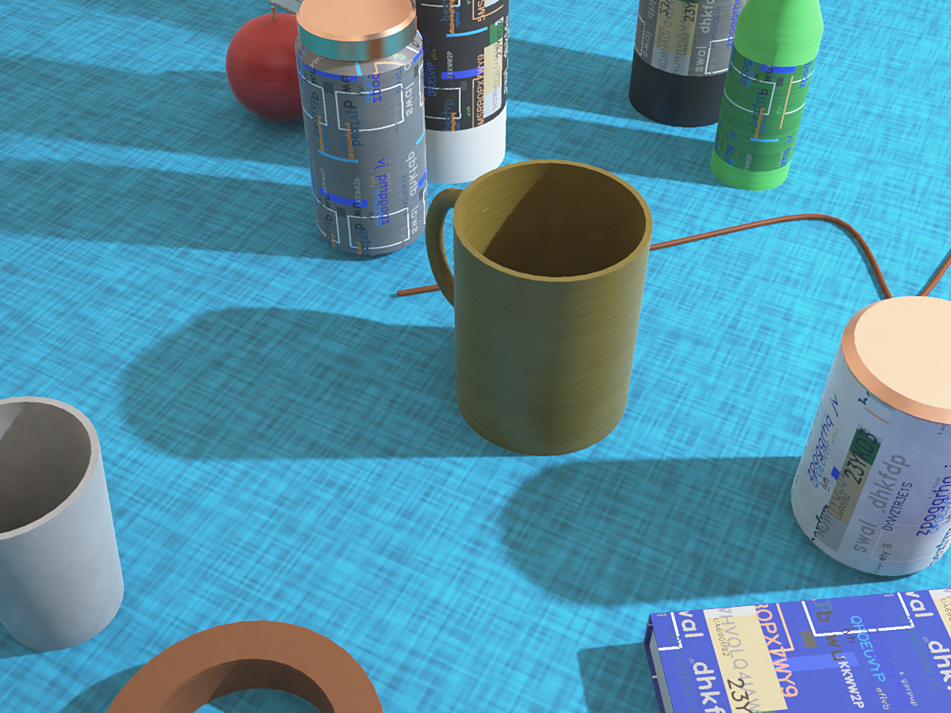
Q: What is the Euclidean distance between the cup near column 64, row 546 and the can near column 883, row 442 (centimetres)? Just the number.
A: 32.4
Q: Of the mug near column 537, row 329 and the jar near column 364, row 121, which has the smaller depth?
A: mug
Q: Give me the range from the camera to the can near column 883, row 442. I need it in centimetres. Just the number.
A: 43.8
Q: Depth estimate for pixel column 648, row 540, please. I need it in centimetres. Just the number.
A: 50.8
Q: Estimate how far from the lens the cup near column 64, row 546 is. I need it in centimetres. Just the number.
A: 41.7
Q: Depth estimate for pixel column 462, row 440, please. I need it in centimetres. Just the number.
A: 55.1
